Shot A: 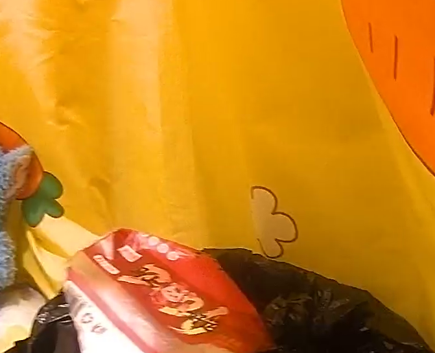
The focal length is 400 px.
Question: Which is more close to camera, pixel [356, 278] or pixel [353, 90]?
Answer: pixel [353, 90]

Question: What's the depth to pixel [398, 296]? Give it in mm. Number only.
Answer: 255

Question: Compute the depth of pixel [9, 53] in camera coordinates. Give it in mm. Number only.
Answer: 334

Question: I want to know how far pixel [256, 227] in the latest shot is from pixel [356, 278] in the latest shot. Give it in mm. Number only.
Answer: 100

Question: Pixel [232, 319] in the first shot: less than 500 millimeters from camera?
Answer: yes

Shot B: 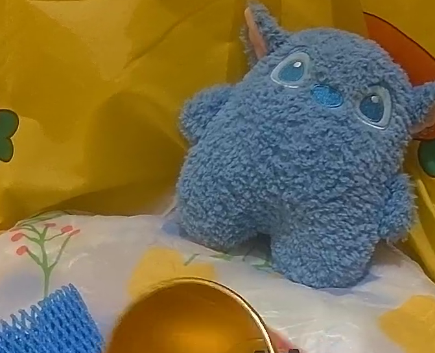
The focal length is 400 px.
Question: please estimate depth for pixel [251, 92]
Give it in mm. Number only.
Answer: 304

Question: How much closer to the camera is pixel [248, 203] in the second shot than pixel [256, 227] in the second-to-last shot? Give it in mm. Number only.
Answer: 48

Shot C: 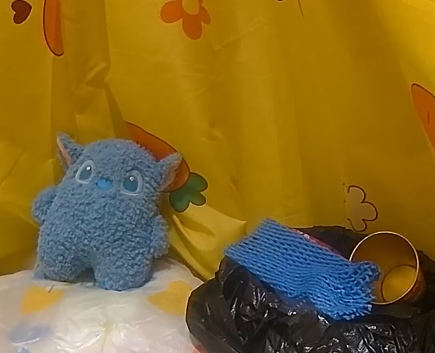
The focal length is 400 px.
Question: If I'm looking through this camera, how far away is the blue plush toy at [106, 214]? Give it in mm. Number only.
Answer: 509

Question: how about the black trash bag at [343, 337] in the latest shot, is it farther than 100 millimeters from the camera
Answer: yes

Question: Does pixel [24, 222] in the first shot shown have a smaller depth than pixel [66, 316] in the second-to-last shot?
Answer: no

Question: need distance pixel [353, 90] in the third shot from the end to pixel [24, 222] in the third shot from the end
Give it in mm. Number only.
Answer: 350

